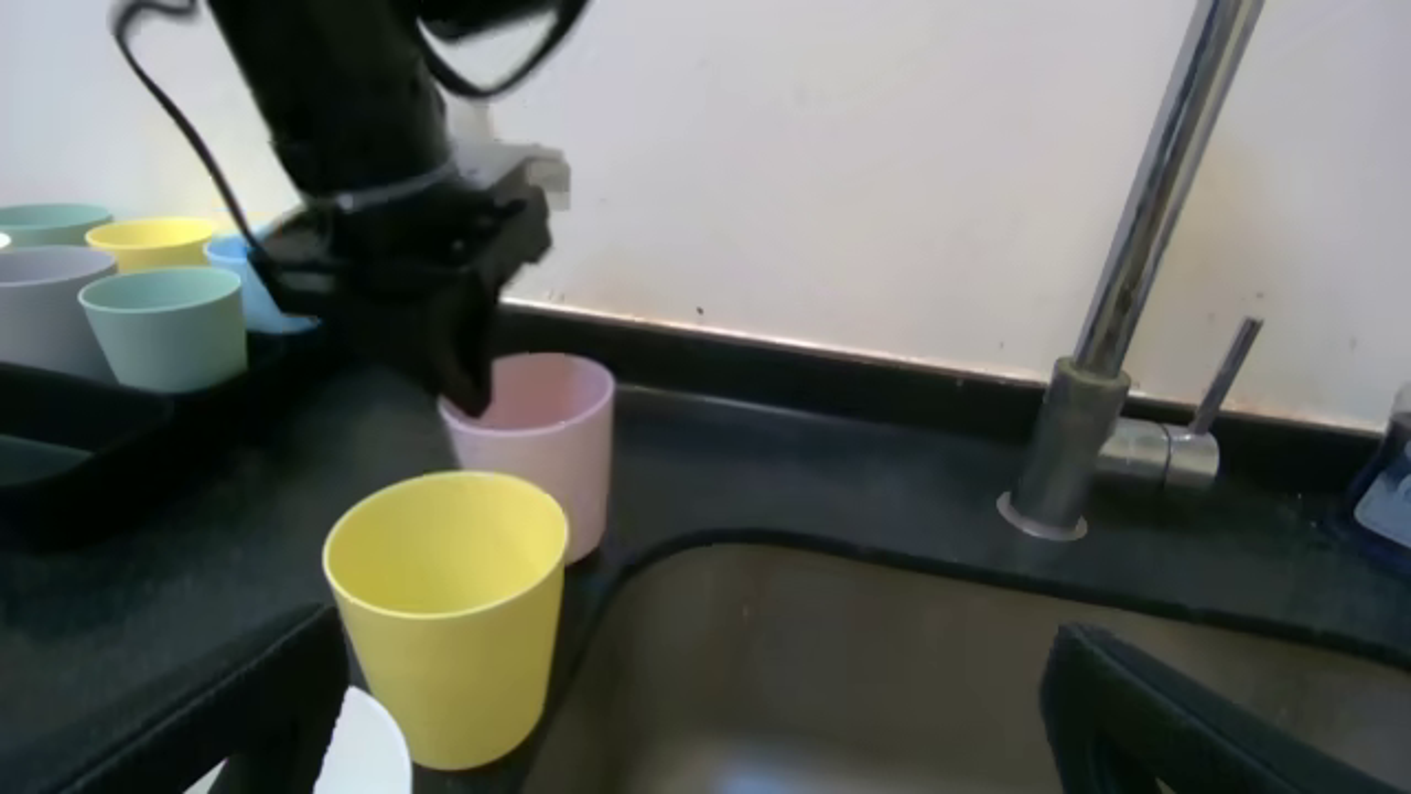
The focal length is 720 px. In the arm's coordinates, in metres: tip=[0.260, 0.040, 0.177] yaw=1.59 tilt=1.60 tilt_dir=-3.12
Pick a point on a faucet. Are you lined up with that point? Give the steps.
Faucet: at (1083, 442)
Spot straight below the gripper: below the picture
Gap right in the picture ≈ 0.201 m
Gap up in the picture ≈ 0.256 m
Picture right, in the arm's axes = (cos(yaw), sin(yaw)) = (cos(1.59), sin(1.59)) = (-0.019, 1.000)
Picture up, in the arm's axes = (-sin(yaw), cos(yaw)) = (-1.000, -0.019)
Move = gap right * picture right + gap up * picture up = 0.201 * (-0.019, 1.000) + 0.256 * (-1.000, -0.019) = (-0.260, 0.196) m
Goal = tip + move = (0.260, 0.040) + (-0.260, 0.196) = (0.000, 0.236) m
Length of the move = sqrt((-0.260)^2 + 0.196^2) = 0.326 m
Lined up (within 0.02 m)? 0.326 >= 0.02, so no
